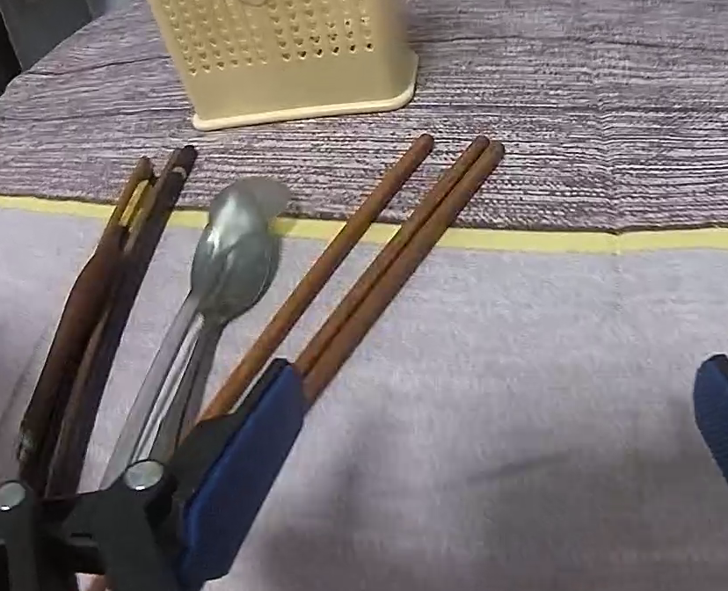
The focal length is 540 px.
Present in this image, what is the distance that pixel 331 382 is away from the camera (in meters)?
0.183

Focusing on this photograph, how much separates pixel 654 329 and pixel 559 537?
0.078 metres

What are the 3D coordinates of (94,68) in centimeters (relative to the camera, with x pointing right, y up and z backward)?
(-26.1, 19.0, -42.3)

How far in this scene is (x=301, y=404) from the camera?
12.0 cm

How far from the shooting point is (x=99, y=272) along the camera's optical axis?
0.743 ft

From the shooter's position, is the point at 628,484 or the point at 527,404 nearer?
the point at 628,484

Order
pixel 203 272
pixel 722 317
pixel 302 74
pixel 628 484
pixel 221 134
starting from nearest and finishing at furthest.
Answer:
pixel 628 484
pixel 722 317
pixel 203 272
pixel 302 74
pixel 221 134

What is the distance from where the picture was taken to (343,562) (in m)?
0.144

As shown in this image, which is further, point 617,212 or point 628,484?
point 617,212

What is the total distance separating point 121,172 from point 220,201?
11.7 cm

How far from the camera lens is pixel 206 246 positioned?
21.6 cm

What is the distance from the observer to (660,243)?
0.183 meters

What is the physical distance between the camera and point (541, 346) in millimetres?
171

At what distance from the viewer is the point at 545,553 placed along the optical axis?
130 mm

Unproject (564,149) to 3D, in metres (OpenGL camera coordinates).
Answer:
(0.091, 0.067, -0.229)

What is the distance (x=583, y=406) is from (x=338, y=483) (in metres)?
0.078

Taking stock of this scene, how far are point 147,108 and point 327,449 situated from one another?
284mm
